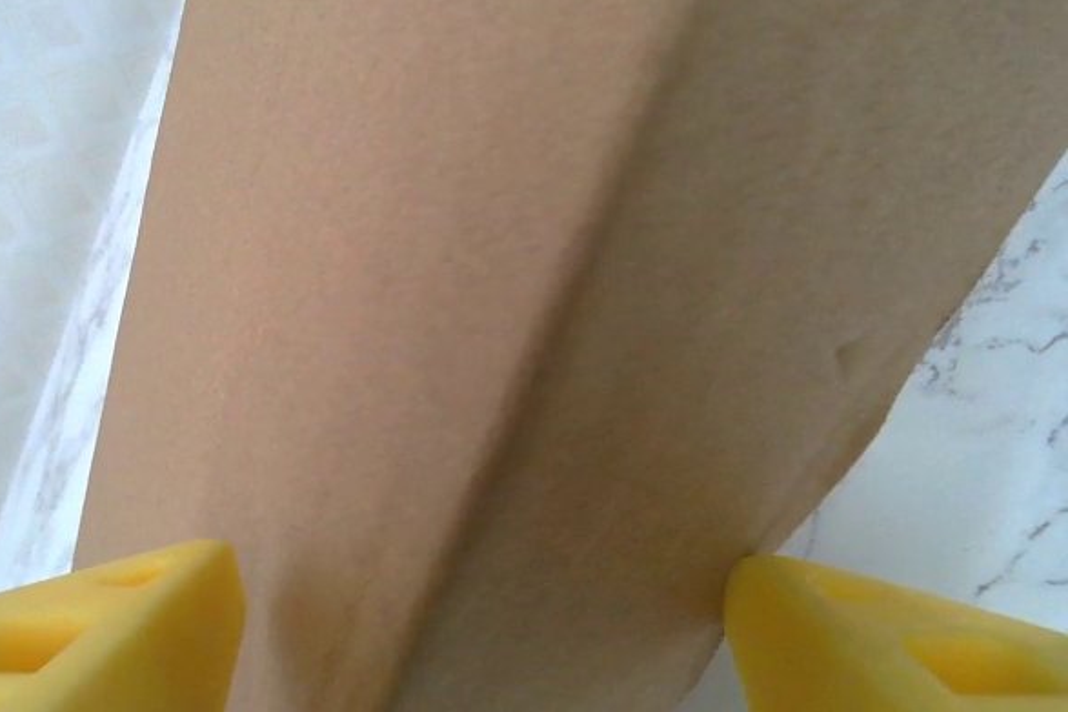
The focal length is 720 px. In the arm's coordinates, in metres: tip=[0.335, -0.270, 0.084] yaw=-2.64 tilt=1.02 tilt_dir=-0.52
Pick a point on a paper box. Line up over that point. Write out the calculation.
Paper box: pixel (452, 294)
Going straight down, the gripper lands at: (490, 583)
Error right in the picture ≈ 0.021 m, ignoring height (the point only appears left of the landing spot because of the viewpoint)
Error up in the picture ≈ 0.026 m
Picture right, in the arm's axes = (cos(yaw), sin(yaw)) = (cos(-2.64), sin(-2.64)) = (-0.877, -0.481)
Picture up, in the arm's axes = (-sin(yaw), cos(yaw)) = (0.481, -0.877)
Move = error right × picture right + error up × picture up = 0.021 × (-0.877, -0.481) + 0.026 × (0.481, -0.877) = (-0.006, -0.033) m
New position = tip + move = (0.335, -0.270) + (-0.006, -0.033) = (0.329, -0.303) m
Distance to move = √((-0.006)² + (-0.033)²) = 0.034 m
Lined up before moving (within 0.02 m)? 0.034 ≥ 0.02, so no
